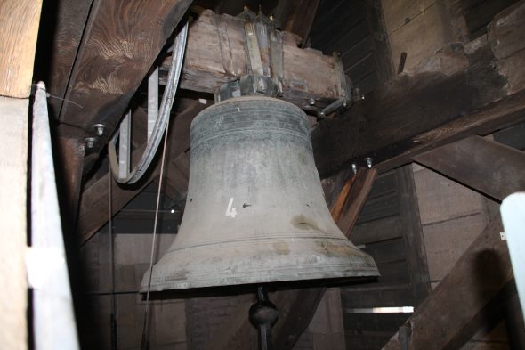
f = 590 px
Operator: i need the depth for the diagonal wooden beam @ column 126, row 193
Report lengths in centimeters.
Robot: 403 centimeters
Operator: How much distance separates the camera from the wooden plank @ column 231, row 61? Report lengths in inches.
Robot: 114 inches
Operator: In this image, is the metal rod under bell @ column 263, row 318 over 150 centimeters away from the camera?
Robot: yes
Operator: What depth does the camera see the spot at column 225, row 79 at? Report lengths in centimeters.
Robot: 289 centimeters
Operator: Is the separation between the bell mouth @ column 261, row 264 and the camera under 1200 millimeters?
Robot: no
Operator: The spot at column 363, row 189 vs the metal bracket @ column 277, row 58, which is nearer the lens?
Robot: the metal bracket @ column 277, row 58
